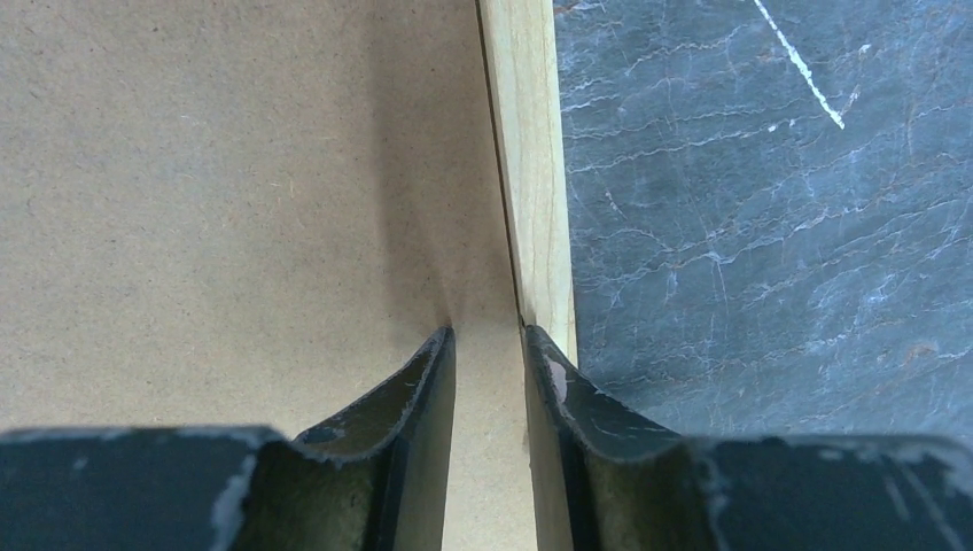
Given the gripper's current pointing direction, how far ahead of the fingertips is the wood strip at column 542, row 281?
Estimated 13 millimeters.
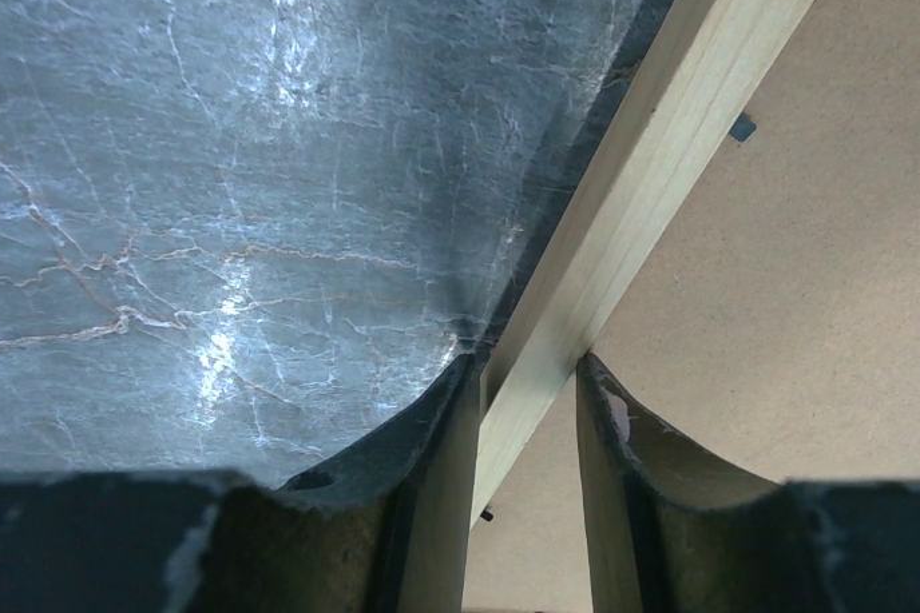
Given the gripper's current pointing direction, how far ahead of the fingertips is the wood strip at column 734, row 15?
Estimated 13 millimeters.
